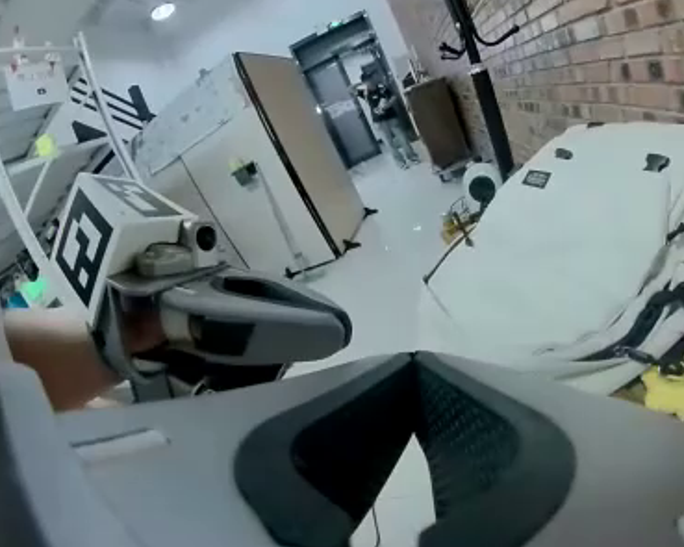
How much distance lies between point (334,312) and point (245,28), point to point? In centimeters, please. Just about 670.9 centimeters.
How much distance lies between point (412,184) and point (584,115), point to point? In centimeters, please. Just about 270.9 centimeters.
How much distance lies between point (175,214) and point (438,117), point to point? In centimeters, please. Just about 280.7 centimeters.
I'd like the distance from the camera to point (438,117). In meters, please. Its depth is about 2.346 meters.
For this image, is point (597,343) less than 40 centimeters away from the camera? Yes
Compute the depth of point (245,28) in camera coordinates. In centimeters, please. Maybe 440.0 centimeters.
